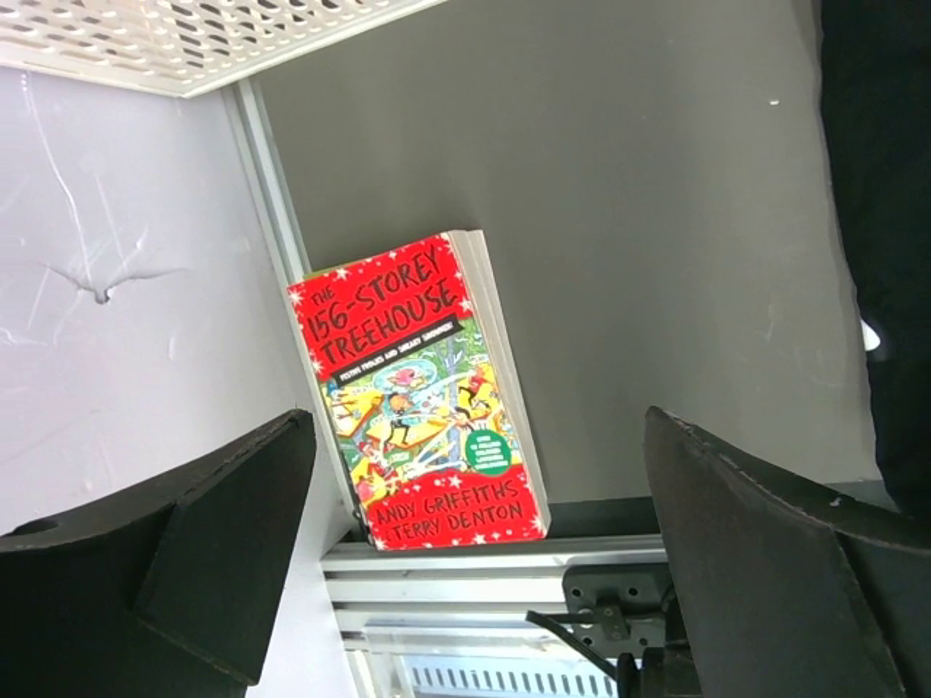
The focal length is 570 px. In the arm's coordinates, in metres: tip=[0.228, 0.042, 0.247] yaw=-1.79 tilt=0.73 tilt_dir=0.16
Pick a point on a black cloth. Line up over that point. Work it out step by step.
Black cloth: at (877, 39)
Where the gripper would land: (596, 310)
Offset right in the picture ≈ 0.136 m
Offset up in the picture ≈ 0.143 m
Picture right, in the arm's axes = (cos(yaw), sin(yaw)) = (cos(-1.79), sin(-1.79)) = (-0.217, -0.976)
Picture up, in the arm's axes = (-sin(yaw), cos(yaw)) = (0.976, -0.217)
Move = offset right × picture right + offset up × picture up = 0.136 × (-0.217, -0.976) + 0.143 × (0.976, -0.217) = (0.110, -0.164) m
Target = tip + move = (0.228, 0.042) + (0.110, -0.164) = (0.338, -0.122) m
Length of the move = √(0.110² + (-0.164)²) = 0.197 m
Lined up before moving (within 0.02 m)? 0.197 ≥ 0.02, so no
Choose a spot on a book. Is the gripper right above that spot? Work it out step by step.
Book: at (402, 326)
Where the gripper would land: (596, 310)
Offset right in the picture ≈ -0.114 m
Offset up in the picture ≈ -0.007 m
Picture right, in the arm's axes = (cos(yaw), sin(yaw)) = (cos(-1.79), sin(-1.79)) = (-0.217, -0.976)
Picture up, in the arm's axes = (-sin(yaw), cos(yaw)) = (0.976, -0.217)
Move = offset right × picture right + offset up × picture up = -0.114 × (-0.217, -0.976) + (-0.007) × (0.976, -0.217) = (0.018, 0.113) m
Target = tip + move = (0.228, 0.042) + (0.018, 0.113) = (0.246, 0.155) m
Length of the move = √(0.018² + 0.113²) = 0.114 m
Lined up (within 0.02 m)? 0.114 ≥ 0.02, so no
